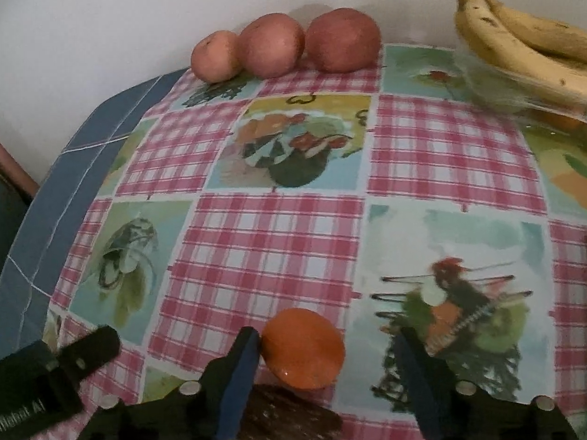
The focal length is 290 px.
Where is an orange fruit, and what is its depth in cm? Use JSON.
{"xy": [301, 346], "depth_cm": 11.2}
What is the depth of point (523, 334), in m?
0.125
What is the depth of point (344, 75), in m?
0.247
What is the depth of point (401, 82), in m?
0.229
